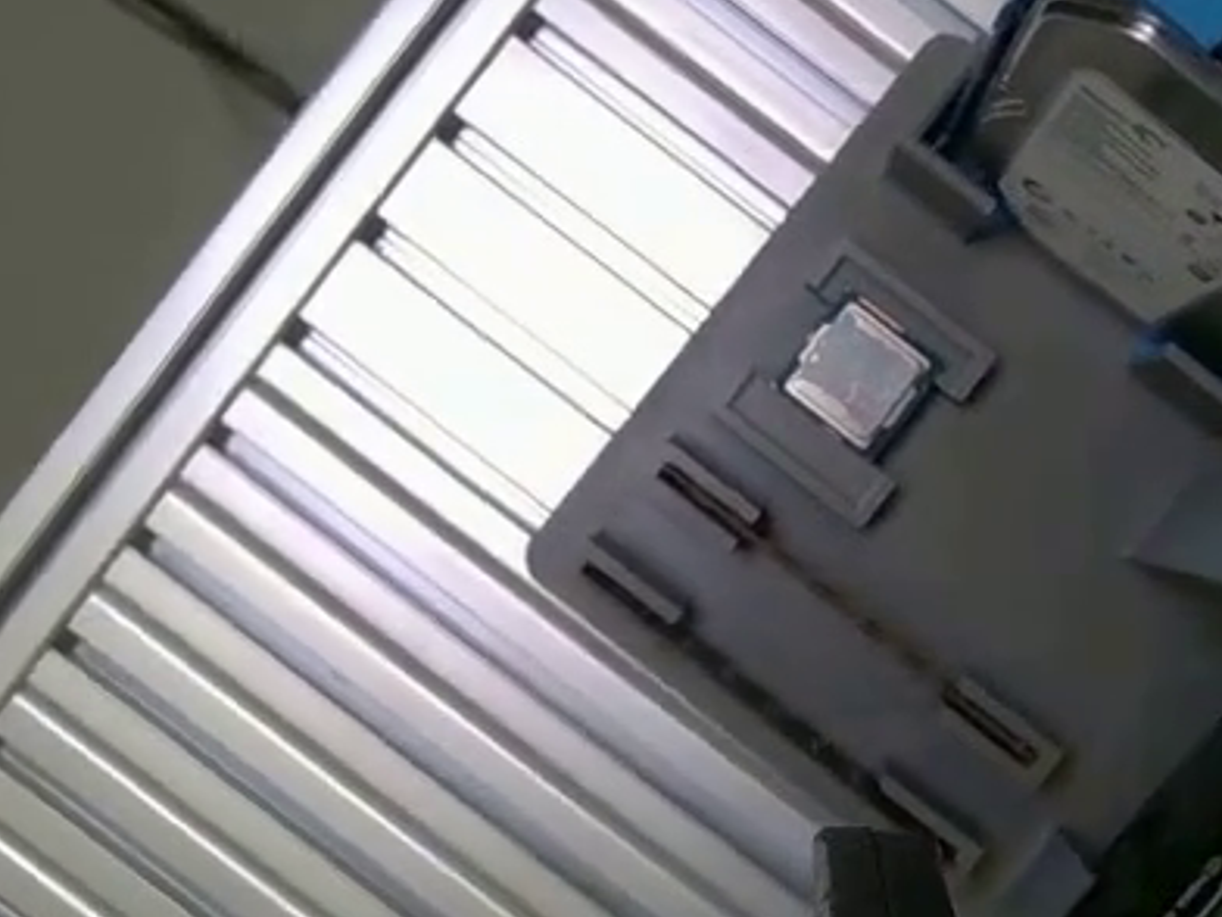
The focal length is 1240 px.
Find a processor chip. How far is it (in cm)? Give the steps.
Location: (858, 378)
Opposite edges: (811, 335), (904, 413)
Size in pixels = √((904 − 811)² + (413 − 335)²) = 121 px
Physical size ≈ 3.5 cm
Distance from the camera = focal length × physical size ÷ size in pixels = 1240 × 3.5 ÷ 121 = 35.9 cm
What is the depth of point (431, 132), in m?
0.37
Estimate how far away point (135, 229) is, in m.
1.09
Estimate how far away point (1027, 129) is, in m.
0.29
